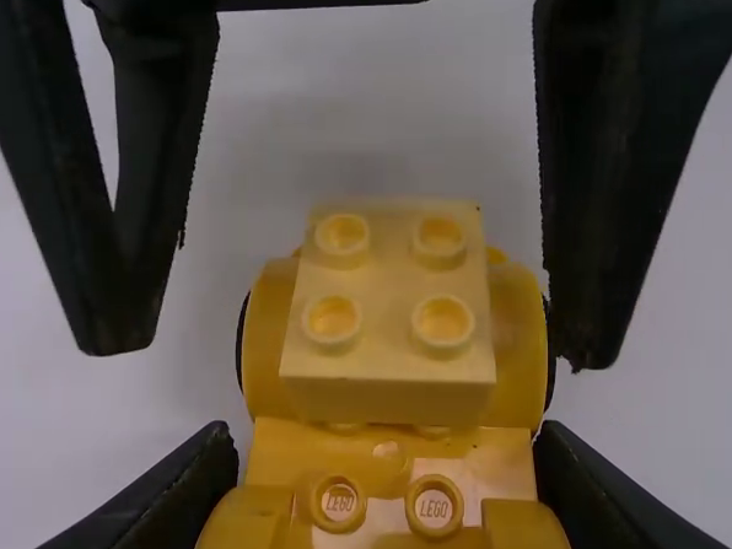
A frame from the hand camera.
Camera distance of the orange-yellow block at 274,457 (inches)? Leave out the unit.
3.3
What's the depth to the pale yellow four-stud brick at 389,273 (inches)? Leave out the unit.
3.3
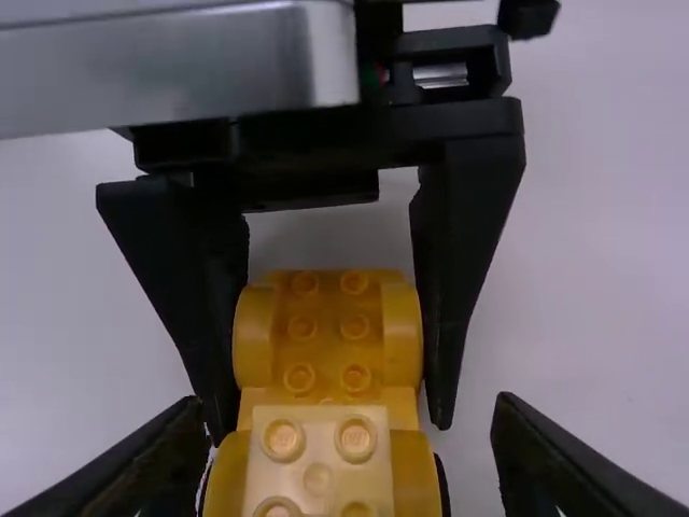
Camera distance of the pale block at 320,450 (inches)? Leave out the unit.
3.8
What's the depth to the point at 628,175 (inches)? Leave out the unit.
7.8
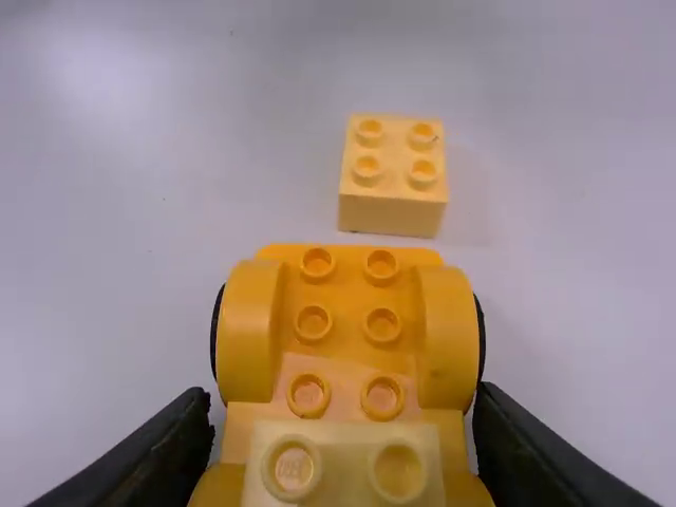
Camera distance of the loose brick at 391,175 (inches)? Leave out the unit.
4.9
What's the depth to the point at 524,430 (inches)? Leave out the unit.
2.7
